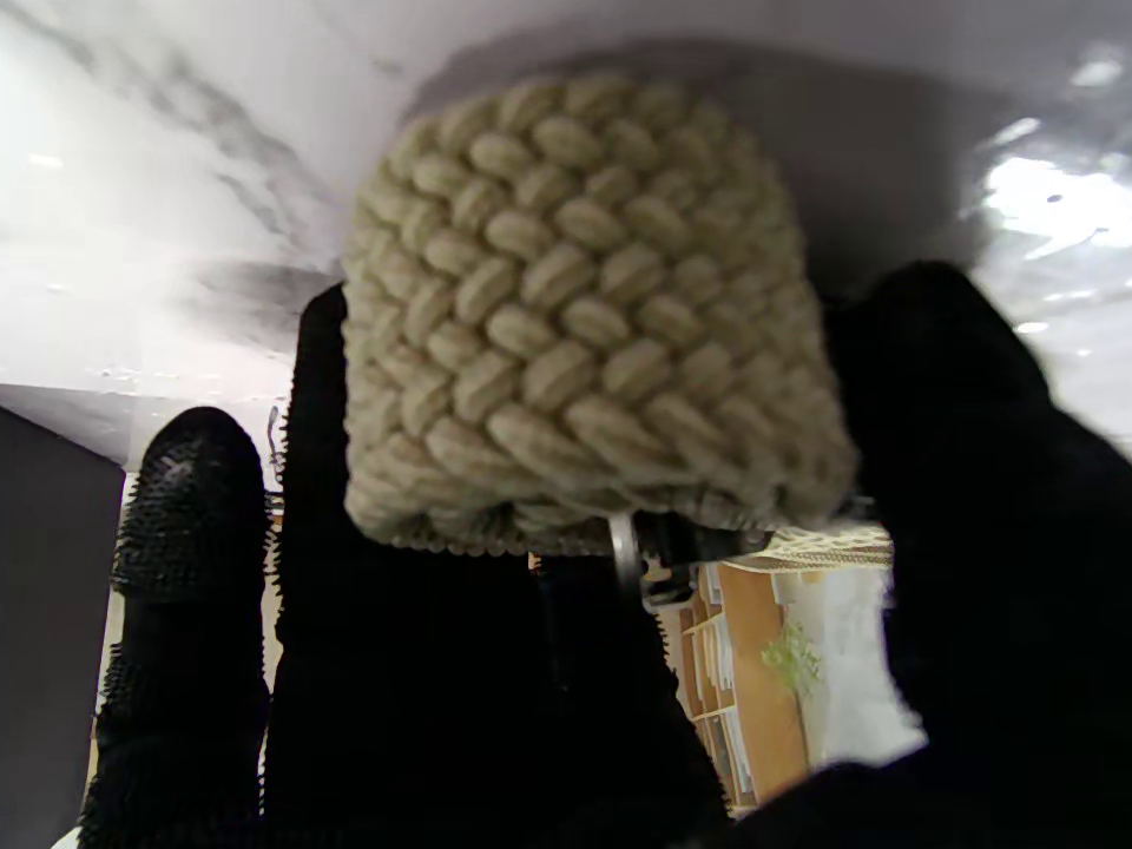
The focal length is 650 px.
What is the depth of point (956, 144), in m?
0.06
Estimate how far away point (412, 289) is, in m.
0.06
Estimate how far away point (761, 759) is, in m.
0.91
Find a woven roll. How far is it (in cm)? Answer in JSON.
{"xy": [591, 379], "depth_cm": 5.4}
